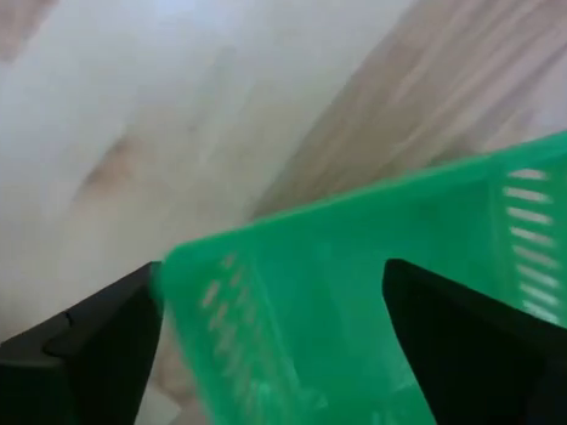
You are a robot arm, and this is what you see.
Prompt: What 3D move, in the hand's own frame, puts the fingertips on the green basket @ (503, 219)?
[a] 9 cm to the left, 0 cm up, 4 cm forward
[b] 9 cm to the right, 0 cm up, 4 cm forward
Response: b

